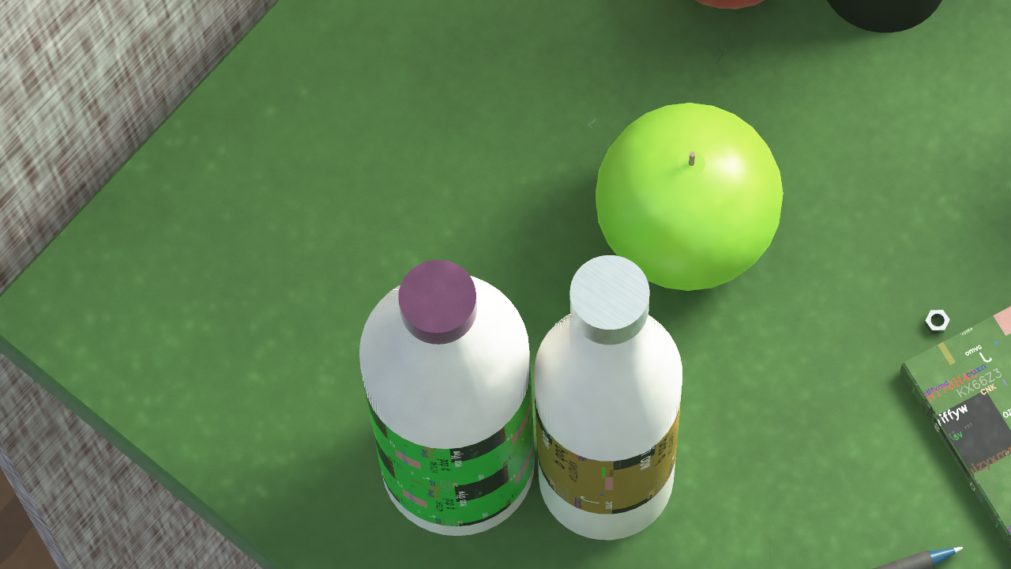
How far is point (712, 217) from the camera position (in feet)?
4.550

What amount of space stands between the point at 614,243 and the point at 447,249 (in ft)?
0.291

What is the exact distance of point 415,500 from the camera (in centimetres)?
137.7

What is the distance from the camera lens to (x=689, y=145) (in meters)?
1.393

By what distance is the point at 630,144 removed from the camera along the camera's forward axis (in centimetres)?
140.4

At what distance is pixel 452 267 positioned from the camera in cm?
123.1

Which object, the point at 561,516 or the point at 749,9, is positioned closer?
the point at 561,516

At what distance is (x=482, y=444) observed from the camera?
4.265 ft

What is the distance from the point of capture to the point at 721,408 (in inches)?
56.31

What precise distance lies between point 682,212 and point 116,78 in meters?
0.274

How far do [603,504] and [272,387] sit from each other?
6.81 inches

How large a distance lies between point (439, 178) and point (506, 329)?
0.701 ft

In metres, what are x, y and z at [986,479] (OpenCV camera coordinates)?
(0.211, 0.085, 1.404)

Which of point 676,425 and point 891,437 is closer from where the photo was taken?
point 676,425

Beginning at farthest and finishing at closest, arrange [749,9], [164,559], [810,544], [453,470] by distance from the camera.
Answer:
[164,559] → [749,9] → [810,544] → [453,470]

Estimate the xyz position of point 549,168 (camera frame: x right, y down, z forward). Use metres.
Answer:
(0.020, -0.053, 1.473)

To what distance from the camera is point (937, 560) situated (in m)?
1.396
